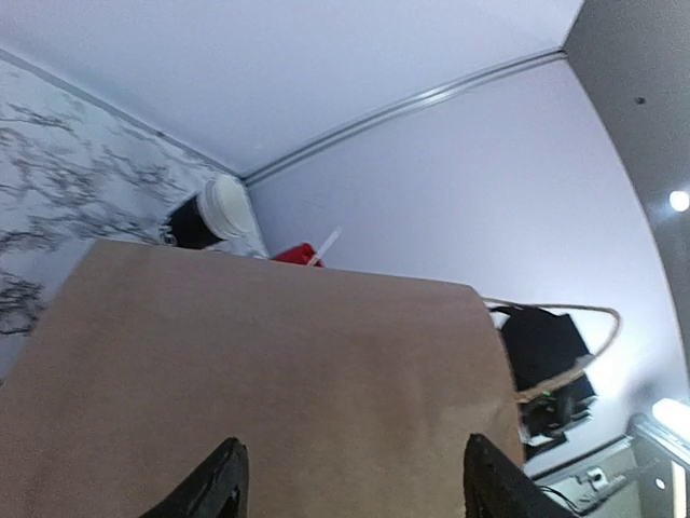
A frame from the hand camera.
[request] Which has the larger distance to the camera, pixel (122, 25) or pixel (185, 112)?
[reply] Pixel (185, 112)
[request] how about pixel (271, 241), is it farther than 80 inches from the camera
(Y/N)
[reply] N
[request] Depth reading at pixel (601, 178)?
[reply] 29.8 inches
